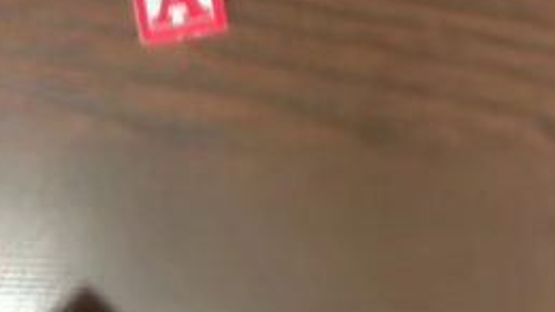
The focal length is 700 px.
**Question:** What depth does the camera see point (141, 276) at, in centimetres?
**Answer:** approx. 27.9 centimetres

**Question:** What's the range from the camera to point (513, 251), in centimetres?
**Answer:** approx. 31.3 centimetres

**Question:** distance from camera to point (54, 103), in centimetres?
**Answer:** approx. 25.9 centimetres

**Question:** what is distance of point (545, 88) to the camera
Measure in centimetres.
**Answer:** approx. 30.1 centimetres

